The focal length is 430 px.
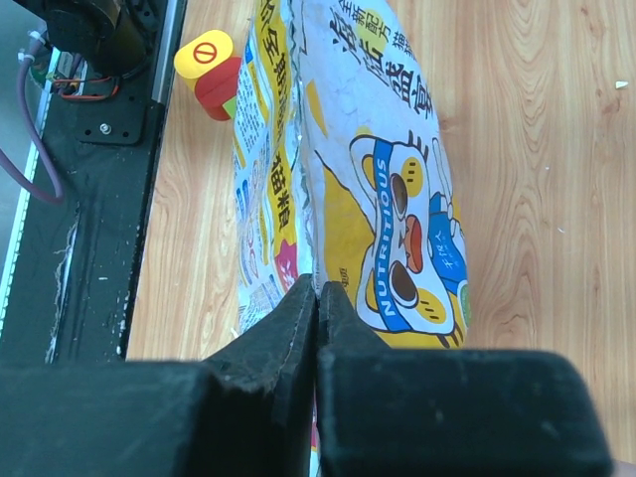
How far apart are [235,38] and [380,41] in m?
0.289

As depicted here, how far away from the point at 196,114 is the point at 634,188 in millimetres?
452

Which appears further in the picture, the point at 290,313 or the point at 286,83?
the point at 286,83

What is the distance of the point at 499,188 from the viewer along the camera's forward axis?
0.416 meters

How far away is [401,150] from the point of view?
23.5cm

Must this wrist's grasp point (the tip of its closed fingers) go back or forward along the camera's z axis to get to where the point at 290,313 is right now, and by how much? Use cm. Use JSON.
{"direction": "back", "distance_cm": 4.0}

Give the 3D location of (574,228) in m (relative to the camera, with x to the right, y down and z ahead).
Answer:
(0.252, -0.010, 0.404)

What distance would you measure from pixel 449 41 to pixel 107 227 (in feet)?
1.328

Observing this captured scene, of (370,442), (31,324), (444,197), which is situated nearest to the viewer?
(370,442)

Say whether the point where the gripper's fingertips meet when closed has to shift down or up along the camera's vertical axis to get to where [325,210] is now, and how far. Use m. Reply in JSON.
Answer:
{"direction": "up", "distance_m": 0.028}

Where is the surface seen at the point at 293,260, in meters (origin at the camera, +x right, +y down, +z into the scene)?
(-0.009, 0.009, 0.170)

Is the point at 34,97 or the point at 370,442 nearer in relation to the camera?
the point at 370,442

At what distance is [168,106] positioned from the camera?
457 millimetres

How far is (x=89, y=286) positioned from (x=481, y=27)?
0.486 meters

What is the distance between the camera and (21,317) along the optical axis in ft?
1.386

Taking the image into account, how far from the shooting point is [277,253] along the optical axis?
19.0 cm

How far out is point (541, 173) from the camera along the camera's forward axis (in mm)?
416

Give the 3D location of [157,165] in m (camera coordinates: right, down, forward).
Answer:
(-0.165, -0.076, 0.448)

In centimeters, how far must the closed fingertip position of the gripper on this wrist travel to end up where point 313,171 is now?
4.6

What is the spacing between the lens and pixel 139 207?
437 millimetres

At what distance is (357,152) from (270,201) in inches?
1.79

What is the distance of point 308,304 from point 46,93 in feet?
1.584

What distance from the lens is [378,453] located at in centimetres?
2.9

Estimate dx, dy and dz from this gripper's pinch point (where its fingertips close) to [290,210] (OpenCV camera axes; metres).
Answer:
(-0.012, -0.029, 0.024)

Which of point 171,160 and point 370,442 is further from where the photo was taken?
point 171,160

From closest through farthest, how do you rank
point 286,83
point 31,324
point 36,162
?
point 286,83
point 31,324
point 36,162

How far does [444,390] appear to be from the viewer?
3.2 centimetres
